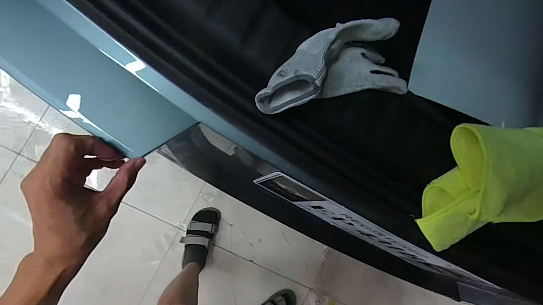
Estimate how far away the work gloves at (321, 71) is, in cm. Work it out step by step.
Endpoints: (255, 104), (406, 81)
Physical size ≈ 14.6 cm
Size in the image = √((406 − 255)² + (104 − 81)²) = 153 px
Focal length ≈ 260 px
Distance from the camera = focal length × physical size ÷ size in the image = 260 × 14.6 ÷ 153 = 24.8 cm
